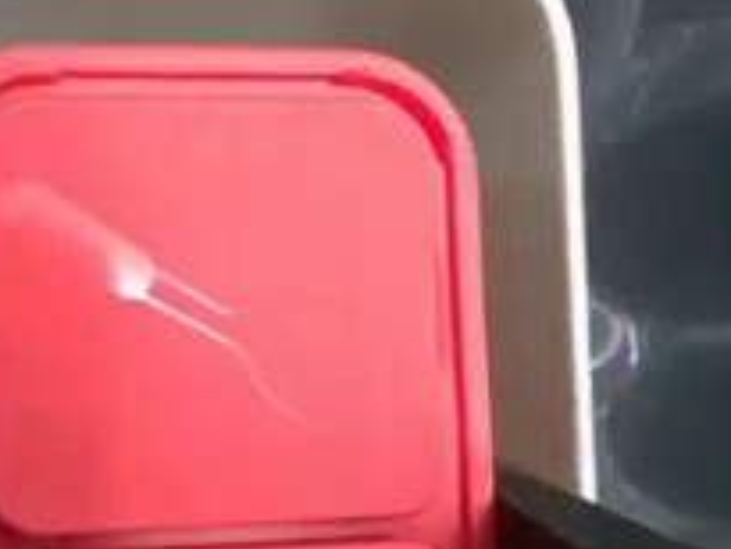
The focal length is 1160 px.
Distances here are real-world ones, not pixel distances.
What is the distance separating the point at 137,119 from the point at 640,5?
0.490ft

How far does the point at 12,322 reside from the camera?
0.273 feet

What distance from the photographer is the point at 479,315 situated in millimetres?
97

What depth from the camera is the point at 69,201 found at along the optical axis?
0.085 metres

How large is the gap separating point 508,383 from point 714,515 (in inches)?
4.19

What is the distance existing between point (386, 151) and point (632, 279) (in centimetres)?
12.7

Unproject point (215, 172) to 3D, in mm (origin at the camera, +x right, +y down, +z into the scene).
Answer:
(-11, -8, 89)

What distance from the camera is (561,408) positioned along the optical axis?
0.388ft

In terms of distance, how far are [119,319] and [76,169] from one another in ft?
0.038

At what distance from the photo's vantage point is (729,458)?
0.218m

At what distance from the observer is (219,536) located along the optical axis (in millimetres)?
88

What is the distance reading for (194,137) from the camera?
0.089 metres

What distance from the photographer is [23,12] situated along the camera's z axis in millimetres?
141

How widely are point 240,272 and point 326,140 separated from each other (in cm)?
1.2

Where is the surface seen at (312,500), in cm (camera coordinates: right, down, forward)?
(-0.4, 1.7, 9.0)

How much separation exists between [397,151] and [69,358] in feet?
0.099

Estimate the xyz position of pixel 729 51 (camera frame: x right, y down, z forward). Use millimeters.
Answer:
(60, -38, 222)

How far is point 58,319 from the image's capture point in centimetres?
8.4
